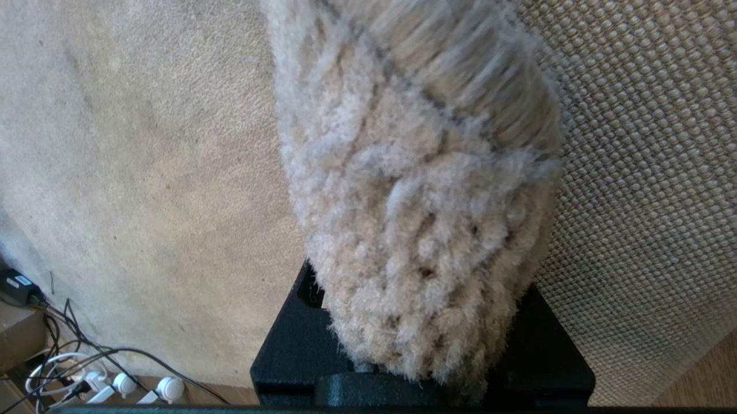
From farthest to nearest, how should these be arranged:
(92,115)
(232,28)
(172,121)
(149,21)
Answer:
1. (92,115)
2. (172,121)
3. (149,21)
4. (232,28)

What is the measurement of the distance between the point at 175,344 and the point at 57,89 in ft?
1.620

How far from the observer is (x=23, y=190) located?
80.4cm

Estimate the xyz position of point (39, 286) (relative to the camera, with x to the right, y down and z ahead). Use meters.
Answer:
(-0.944, 0.217, 1.062)

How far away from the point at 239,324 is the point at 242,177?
271 millimetres

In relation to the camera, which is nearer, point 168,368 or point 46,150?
point 46,150

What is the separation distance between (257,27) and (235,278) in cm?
33.9

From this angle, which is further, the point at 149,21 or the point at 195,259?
the point at 195,259

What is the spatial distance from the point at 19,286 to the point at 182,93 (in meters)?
1.070

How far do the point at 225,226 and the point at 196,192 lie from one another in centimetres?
5.9

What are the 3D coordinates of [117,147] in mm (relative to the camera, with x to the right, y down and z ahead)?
(-365, -92, 539)

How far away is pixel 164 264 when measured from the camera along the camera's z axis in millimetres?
621

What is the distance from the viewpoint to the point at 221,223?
19.42 inches

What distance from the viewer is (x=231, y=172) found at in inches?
17.35

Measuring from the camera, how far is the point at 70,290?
934mm

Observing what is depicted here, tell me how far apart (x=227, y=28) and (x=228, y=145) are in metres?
0.123

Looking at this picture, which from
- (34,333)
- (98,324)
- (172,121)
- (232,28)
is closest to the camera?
(232,28)

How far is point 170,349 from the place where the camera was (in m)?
0.773

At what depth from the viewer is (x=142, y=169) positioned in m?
0.531

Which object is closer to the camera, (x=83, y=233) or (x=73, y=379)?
(x=83, y=233)

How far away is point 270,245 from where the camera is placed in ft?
1.527

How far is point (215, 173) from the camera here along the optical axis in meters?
0.453

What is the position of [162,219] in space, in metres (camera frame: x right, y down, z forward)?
(-0.313, 0.014, 0.562)
